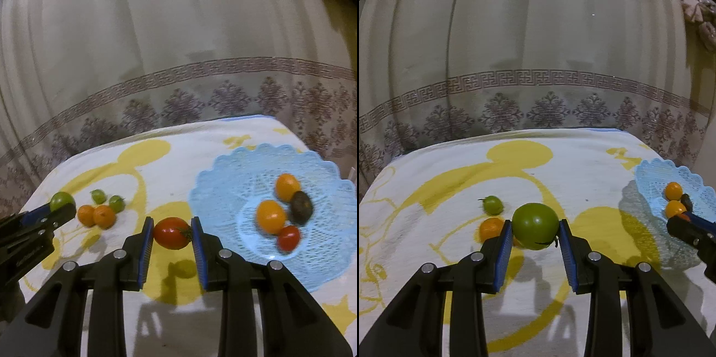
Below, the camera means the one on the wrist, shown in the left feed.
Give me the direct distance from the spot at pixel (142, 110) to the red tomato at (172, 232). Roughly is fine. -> Around 51 cm
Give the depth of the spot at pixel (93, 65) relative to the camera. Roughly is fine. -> Around 40 cm
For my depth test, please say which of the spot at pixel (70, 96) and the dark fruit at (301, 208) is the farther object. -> The spot at pixel (70, 96)
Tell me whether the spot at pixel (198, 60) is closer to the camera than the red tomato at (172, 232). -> No
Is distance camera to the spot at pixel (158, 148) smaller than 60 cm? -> Yes
